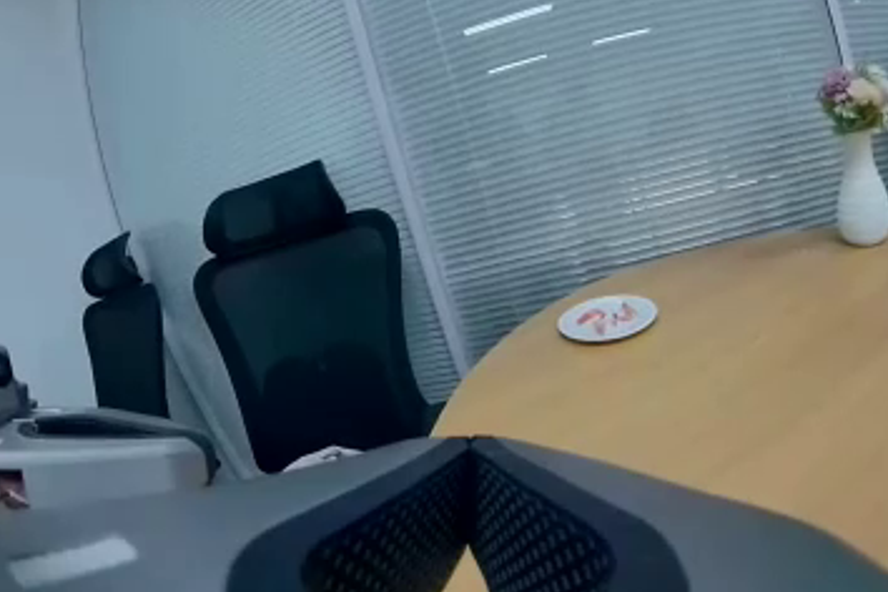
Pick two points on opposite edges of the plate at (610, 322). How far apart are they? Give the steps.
Real size ≈ 15.0 cm
Edges: (558, 318), (653, 318)
Size in pixels = 653 − 558 = 95 px
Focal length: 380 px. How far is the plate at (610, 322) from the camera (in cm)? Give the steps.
Distance from the camera = focal length × real size ÷ size in pixels = 380 × 15.0 ÷ 95 = 60.0 cm
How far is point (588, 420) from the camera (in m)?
0.367
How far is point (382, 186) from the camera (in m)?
0.883
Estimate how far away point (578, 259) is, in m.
0.854
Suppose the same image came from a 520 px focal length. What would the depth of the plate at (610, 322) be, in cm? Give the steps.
Distance from the camera = focal length × real size ÷ size in pixels = 520 × 15.0 ÷ 95 = 82.1 cm
